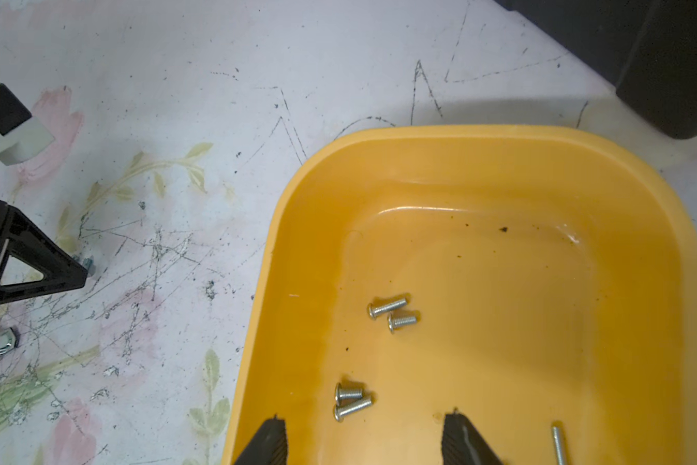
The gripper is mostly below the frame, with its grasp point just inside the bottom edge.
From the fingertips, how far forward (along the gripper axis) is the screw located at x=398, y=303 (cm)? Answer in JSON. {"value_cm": 10.0}
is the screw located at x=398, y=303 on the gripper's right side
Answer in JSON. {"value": true}
